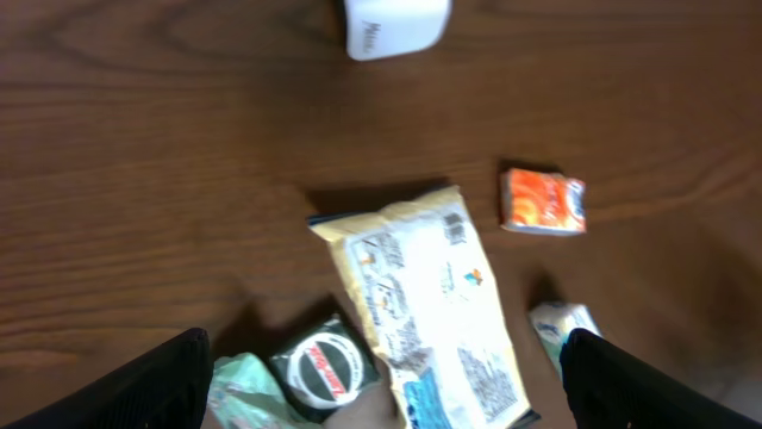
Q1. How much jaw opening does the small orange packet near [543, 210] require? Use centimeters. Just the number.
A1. 7.0

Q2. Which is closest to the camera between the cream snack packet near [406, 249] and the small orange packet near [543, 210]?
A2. cream snack packet

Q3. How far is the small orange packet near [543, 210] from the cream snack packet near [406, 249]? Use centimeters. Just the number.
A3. 13.6

